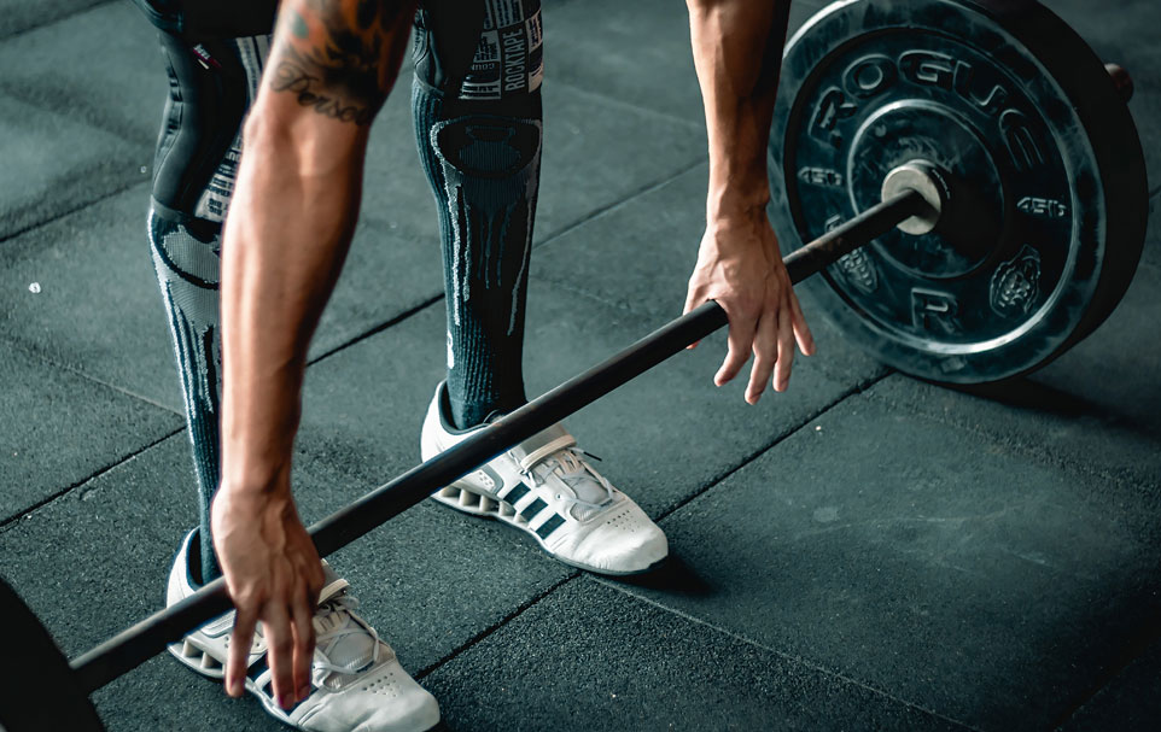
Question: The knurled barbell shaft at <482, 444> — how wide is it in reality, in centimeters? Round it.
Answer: 3

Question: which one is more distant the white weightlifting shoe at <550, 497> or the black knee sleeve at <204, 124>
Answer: white weightlifting shoe

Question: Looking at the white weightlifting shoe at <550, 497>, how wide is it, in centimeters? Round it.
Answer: 13

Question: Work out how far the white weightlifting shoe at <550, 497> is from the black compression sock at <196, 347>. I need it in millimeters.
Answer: 502

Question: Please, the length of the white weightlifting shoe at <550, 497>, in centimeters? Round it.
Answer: 32

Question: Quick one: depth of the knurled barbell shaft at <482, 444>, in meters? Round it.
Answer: 2.00

